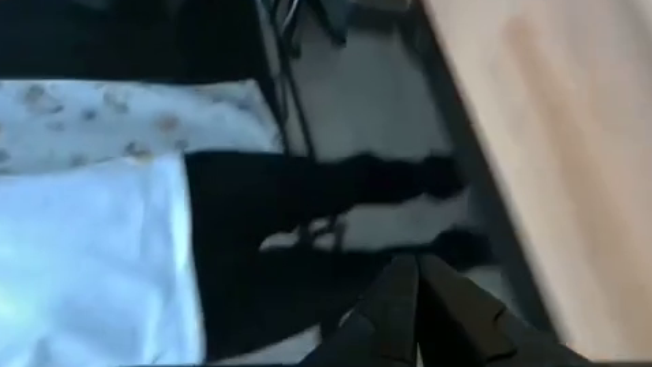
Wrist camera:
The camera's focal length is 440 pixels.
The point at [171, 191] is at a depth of 0.63 metres.
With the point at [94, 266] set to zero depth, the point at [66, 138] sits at 1.33 metres.
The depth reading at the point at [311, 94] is 2.06 metres.
